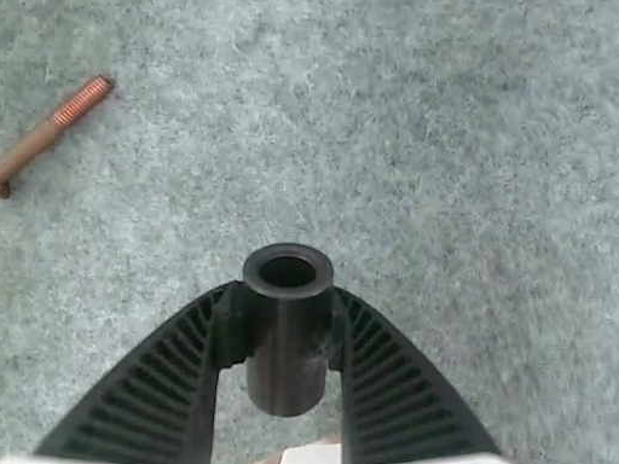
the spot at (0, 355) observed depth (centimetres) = 25.2
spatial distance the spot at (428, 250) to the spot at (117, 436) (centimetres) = 17.5
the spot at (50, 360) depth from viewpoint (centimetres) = 25.0
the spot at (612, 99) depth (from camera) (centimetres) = 23.0
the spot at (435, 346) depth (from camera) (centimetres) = 23.8
